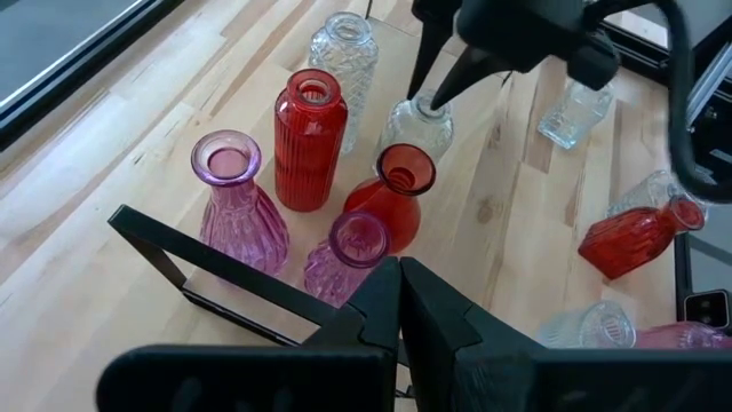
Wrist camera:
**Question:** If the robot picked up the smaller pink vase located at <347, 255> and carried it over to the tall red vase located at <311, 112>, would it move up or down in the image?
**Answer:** up

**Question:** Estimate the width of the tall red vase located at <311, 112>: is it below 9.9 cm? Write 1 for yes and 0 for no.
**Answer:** 1

